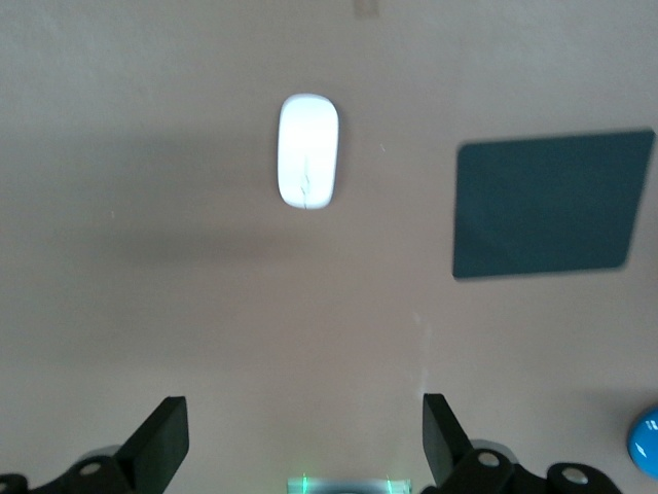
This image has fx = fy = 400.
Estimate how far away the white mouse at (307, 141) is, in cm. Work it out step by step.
Actual span ≈ 11.3 cm
Opposite edges: (307, 94), (307, 208)
Span in the image = 208 - 94 = 114 px
Depth = focal length · actual span / span in the image = 400 · 11.3 / 114 = 39.6 cm
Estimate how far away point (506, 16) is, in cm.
36.3
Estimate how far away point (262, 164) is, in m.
0.414
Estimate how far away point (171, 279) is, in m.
0.466
